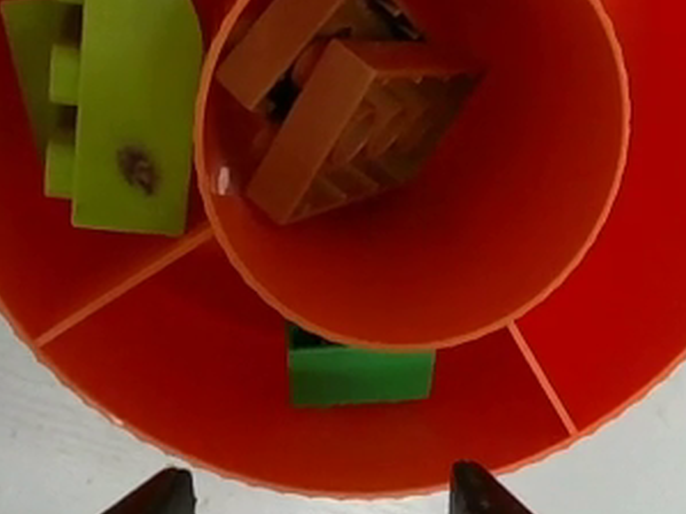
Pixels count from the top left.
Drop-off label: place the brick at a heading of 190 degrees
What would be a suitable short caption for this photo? Toy bricks in a divided red container
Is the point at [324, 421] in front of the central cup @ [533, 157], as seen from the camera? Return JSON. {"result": false}
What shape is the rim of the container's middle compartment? Round, like a circle
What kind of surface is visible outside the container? A whitish, light-coloured surface
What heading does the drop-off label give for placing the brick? 190 degrees
